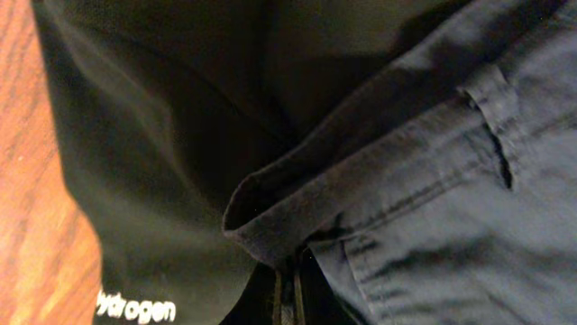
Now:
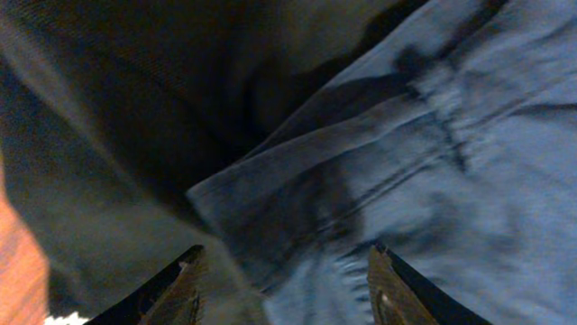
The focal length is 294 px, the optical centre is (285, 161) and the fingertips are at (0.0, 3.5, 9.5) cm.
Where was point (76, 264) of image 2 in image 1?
[122, 249]
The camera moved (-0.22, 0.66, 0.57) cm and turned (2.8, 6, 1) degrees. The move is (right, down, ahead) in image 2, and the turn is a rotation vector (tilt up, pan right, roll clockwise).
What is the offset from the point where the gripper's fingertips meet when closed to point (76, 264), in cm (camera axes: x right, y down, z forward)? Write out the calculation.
Match in image 1: (122, 249)
Lens distortion: small, but the shift is too small to rely on once the turn is undone
Depth ~ 13.0 cm
Right of the camera ~ -9.4 cm
Down from the camera ~ 4.7 cm
From the fingertips = (right, down, depth) - fingertips = (-9.4, 4.7, 13.0) - (0.0, 3.5, 9.5) = (-9.4, 1.2, 3.5) cm
If I closed now, would that point be between the fingertips? no
